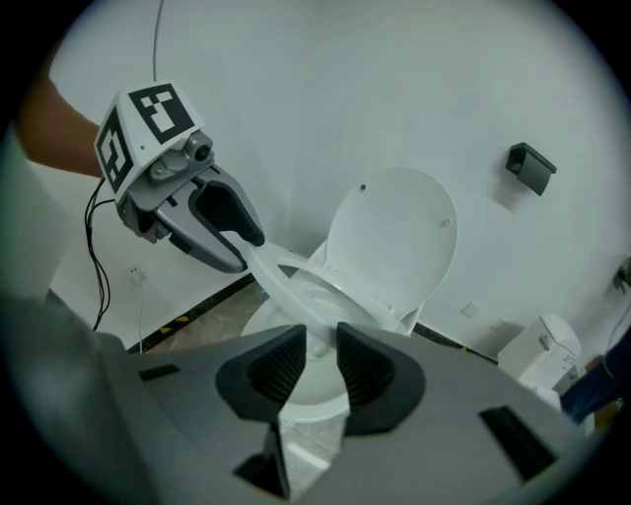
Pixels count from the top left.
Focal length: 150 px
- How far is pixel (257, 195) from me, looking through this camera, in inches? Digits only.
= 30.2
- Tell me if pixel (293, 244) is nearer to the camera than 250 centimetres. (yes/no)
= yes
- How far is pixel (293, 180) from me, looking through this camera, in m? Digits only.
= 0.913
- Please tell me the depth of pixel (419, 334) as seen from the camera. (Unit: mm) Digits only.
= 809
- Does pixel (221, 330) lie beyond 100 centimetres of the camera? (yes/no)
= no
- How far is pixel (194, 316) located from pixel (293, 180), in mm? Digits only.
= 995
